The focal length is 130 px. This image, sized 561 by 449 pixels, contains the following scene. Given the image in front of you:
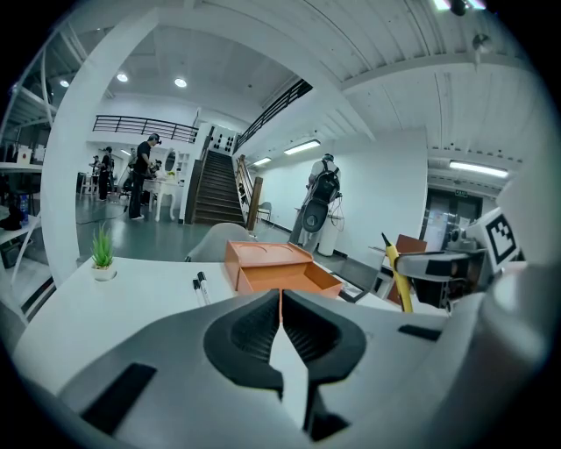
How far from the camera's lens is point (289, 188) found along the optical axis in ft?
12.814

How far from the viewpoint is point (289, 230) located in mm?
3818

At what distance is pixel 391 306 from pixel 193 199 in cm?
296.6

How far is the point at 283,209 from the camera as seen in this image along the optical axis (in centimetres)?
408.8

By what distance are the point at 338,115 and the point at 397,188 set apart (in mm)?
1647

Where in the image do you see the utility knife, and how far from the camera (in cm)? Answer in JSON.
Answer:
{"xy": [399, 276], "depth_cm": 14.3}

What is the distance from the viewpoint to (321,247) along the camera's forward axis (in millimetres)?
2406

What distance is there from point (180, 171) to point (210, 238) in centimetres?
460.7

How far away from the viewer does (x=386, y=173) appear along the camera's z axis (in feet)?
6.146

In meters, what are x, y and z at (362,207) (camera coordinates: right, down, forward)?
(1.538, -0.321, 2.227)

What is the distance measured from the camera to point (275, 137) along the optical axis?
302.5cm

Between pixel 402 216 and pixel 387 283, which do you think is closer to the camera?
pixel 387 283

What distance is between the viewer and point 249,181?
138.82 inches

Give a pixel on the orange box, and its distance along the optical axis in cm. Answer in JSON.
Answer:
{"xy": [276, 267], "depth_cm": 35.0}

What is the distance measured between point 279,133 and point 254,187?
1.457 meters

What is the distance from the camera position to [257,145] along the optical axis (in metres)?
3.549

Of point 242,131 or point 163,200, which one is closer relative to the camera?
point 163,200

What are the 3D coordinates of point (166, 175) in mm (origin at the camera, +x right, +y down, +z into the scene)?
(-2327, -1007, 2148)

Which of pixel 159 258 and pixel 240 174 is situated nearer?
pixel 159 258
